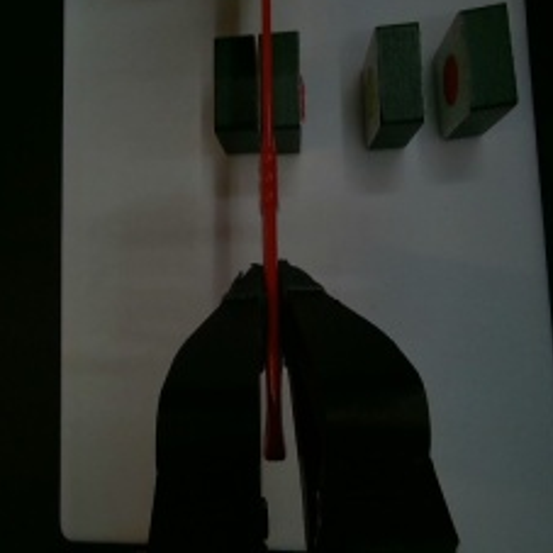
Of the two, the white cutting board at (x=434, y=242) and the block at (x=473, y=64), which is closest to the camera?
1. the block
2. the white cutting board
1. the block
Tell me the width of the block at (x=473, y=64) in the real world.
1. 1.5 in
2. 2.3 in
1. 1.5 in
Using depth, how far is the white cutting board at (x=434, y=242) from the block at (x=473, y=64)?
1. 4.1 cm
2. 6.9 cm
2. 6.9 cm
